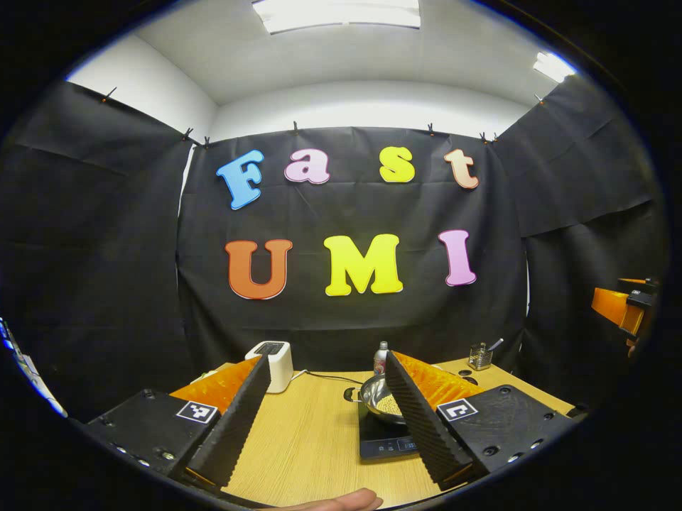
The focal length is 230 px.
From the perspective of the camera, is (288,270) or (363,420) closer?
(363,420)

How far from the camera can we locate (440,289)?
36.24 inches

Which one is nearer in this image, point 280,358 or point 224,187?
point 280,358

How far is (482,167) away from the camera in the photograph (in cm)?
105.2

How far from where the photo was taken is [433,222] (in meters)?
0.98

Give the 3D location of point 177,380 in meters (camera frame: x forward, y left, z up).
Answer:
(0.686, 0.745, -0.654)

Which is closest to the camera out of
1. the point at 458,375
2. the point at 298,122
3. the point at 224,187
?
the point at 458,375

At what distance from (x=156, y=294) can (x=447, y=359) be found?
1.35 metres

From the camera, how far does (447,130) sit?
1.15 metres

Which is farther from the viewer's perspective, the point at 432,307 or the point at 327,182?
the point at 327,182

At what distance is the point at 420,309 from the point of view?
91.1 cm

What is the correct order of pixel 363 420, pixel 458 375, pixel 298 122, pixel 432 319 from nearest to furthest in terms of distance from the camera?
pixel 363 420
pixel 458 375
pixel 432 319
pixel 298 122

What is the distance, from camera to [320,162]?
1.07 m

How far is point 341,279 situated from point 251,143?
1007 millimetres

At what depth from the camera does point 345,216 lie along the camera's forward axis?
1.01 m

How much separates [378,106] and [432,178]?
2.622 ft

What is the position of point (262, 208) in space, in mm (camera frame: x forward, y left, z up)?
(1012, 371, 257)

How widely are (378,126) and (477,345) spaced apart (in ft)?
4.57

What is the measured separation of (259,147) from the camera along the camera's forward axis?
1.08m

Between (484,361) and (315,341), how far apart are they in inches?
27.04

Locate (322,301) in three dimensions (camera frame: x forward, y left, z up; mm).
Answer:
(937, 76, -219)

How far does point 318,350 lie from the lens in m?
0.89

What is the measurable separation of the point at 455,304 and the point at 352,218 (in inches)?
25.49
